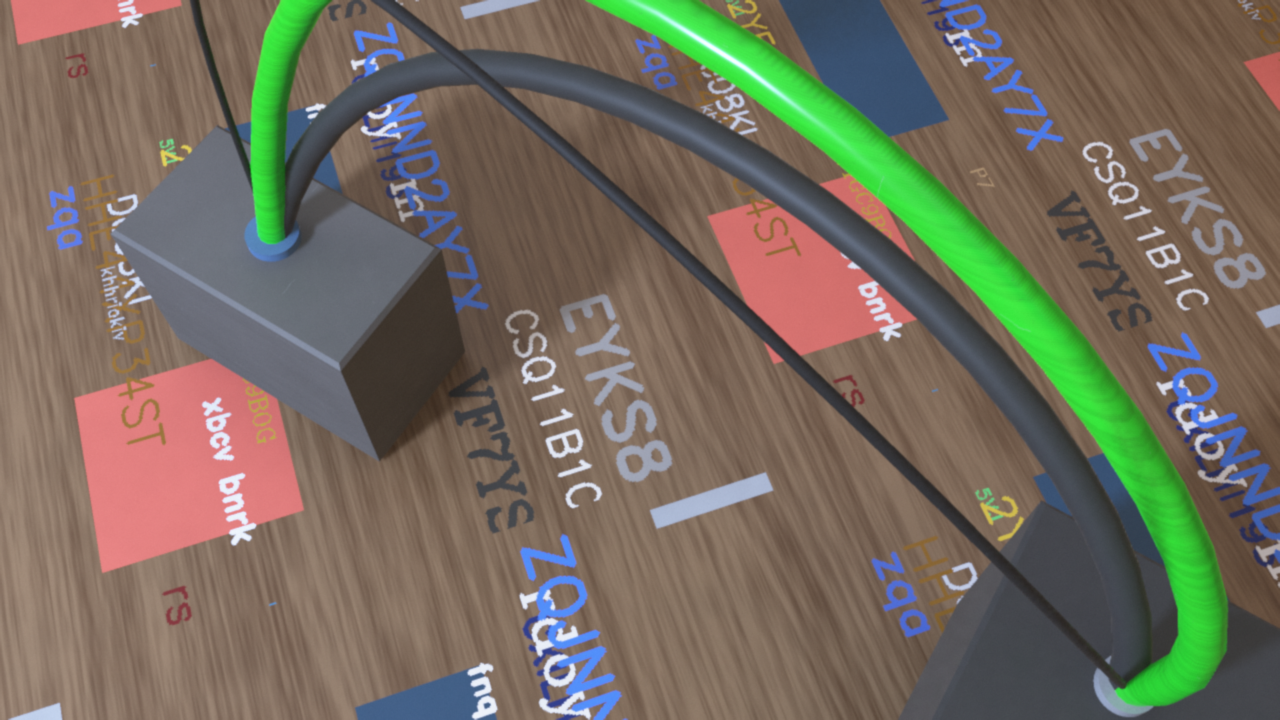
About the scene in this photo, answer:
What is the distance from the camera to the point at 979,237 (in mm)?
312

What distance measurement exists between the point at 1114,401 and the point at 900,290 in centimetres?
7.5

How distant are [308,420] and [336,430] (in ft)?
0.072

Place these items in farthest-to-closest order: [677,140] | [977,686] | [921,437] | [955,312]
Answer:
1. [921,437]
2. [977,686]
3. [677,140]
4. [955,312]

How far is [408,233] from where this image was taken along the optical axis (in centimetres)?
54.6

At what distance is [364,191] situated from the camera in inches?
26.60

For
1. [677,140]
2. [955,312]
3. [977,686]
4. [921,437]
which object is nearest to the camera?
[955,312]

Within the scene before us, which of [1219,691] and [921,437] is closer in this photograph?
[1219,691]

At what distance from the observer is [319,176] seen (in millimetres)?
680

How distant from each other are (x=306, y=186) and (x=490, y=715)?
9.46 inches

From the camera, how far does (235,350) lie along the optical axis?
0.585 metres

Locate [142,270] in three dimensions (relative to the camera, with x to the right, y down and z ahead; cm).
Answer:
(-22.4, -4.0, 56.5)

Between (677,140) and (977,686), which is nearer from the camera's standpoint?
(677,140)

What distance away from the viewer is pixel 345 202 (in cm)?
55.3

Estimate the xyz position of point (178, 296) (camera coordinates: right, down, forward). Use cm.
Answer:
(-20.8, -2.9, 56.6)

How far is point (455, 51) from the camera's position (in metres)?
0.253

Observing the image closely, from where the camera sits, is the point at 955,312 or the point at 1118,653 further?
the point at 1118,653

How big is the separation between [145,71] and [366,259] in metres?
0.266

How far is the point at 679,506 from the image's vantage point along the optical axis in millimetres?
594

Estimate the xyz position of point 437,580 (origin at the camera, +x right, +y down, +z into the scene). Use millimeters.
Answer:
(-93, 101, 576)

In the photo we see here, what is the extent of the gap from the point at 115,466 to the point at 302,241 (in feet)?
0.514

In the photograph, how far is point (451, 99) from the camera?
2.315ft

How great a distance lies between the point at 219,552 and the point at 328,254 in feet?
0.501
